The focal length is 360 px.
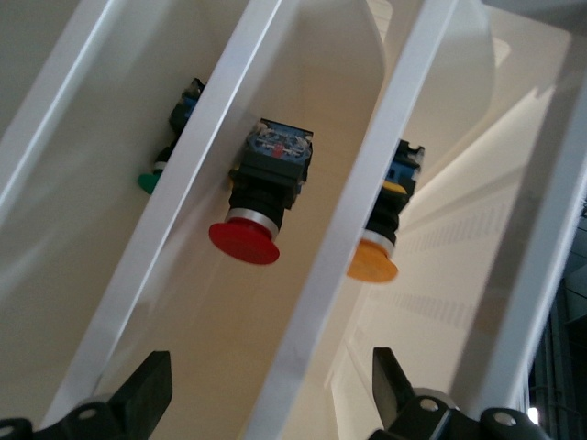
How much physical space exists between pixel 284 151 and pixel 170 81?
9.0 centimetres

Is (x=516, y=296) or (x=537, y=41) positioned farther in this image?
(x=537, y=41)

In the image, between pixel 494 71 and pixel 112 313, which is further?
pixel 494 71

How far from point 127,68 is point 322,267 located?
5.66 inches

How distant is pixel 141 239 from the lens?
5.07 inches

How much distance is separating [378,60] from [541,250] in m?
0.142

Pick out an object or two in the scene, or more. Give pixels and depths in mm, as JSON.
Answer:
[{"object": "red button", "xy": [246, 240], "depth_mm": 180}]

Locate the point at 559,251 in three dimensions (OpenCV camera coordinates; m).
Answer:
(0.090, 0.009, 0.120)

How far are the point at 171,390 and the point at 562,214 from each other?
6.56 inches

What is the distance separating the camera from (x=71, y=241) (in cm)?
18.9

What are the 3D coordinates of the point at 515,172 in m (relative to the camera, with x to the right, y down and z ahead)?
(0.096, -0.022, 0.154)

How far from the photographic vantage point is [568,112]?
0.442ft

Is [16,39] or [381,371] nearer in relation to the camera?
[381,371]

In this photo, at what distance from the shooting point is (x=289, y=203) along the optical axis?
19.7 centimetres

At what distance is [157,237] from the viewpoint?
0.129m

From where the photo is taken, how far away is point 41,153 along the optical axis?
0.484ft

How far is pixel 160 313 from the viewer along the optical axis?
164mm

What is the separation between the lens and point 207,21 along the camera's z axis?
228 mm
